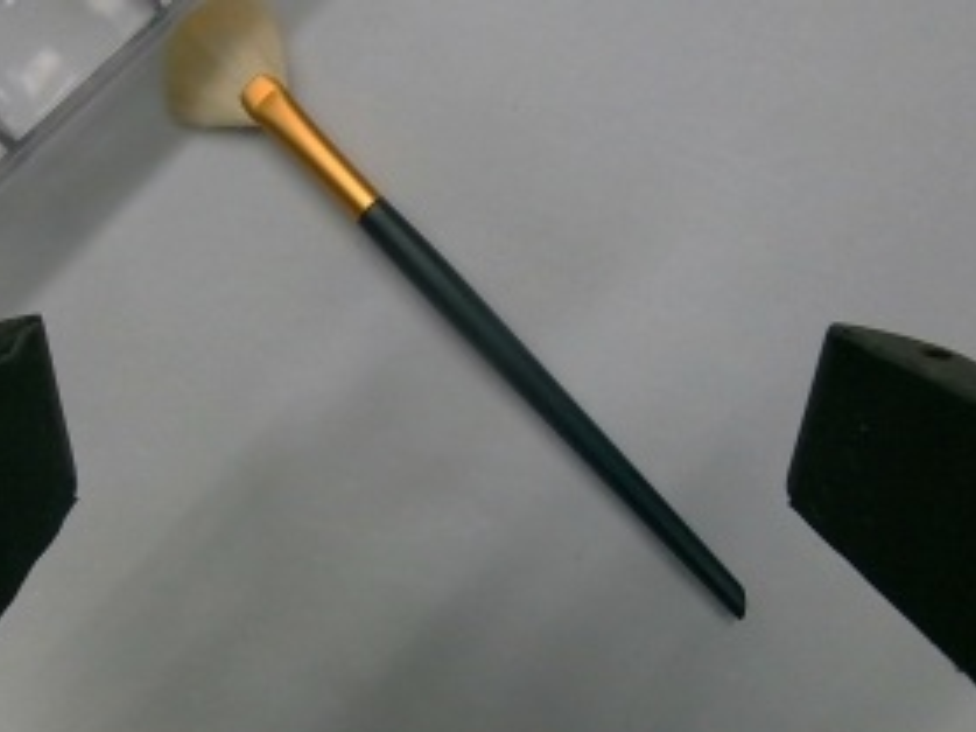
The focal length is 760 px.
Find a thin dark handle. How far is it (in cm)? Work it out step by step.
Location: (407, 246)
Endpoints: (371, 211), (745, 599)
Size in the image = √((745 - 371)² + (599 - 211)²) = 539 px
Real size ≈ 10.8 cm
Depth = focal length · real size / size in the image = 760 · 10.8 / 539 = 15.2 cm
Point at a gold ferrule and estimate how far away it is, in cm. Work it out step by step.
Location: (271, 106)
Endpoints: (249, 83), (370, 204)
Size in the image = √((370 - 249)² + (204 - 83)²) = 171 px
Real size ≈ 3.5 cm
Depth = focal length · real size / size in the image = 760 · 3.5 / 171 = 15.6 cm
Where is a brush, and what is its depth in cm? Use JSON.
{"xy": [225, 50], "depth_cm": 15.5}
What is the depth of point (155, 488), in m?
0.156
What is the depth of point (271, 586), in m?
0.154
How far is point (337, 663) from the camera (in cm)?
15.3
